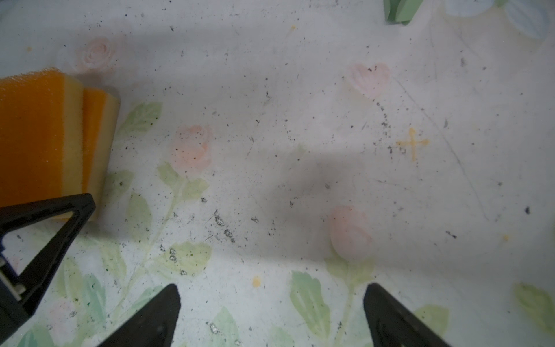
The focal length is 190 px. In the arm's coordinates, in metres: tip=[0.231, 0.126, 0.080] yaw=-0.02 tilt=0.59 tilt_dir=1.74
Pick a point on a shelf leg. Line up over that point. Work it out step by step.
Shelf leg: at (399, 12)
Going straight down, the gripper lands at: (281, 255)
Gap right in the image ≈ 0.100 m
Gap up in the image ≈ 0.187 m
Image right, in the arm's axes = (cos(yaw), sin(yaw)) = (cos(-0.02), sin(-0.02)) = (1.000, -0.020)
Image up, in the arm's axes = (-sin(yaw), cos(yaw)) = (0.020, 1.000)
Move = gap right × image right + gap up × image up = 0.100 × (1.000, -0.020) + 0.187 × (0.020, 1.000) = (0.104, 0.185) m
New position = tip + move = (0.231, 0.126) + (0.104, 0.185) = (0.335, 0.311) m
Distance to move = √(0.104² + 0.185²) = 0.212 m
Lined up already (within 0.02 m)? 0.212 ≥ 0.02, so no
